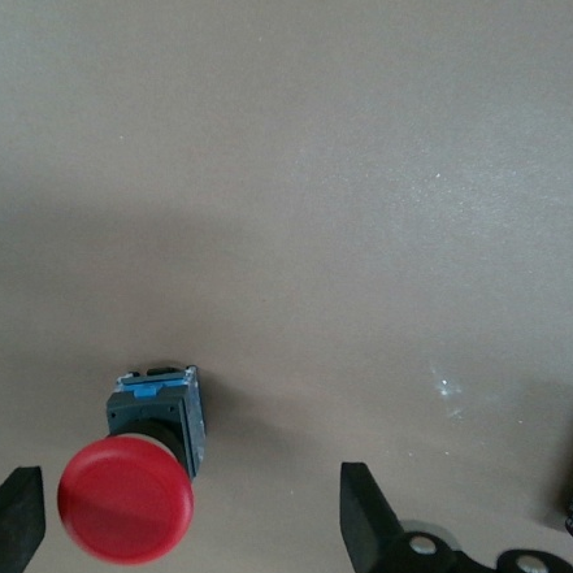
Distance from the claw tips to the red button located at x=125, y=499 is estimated at 1.2 inches.
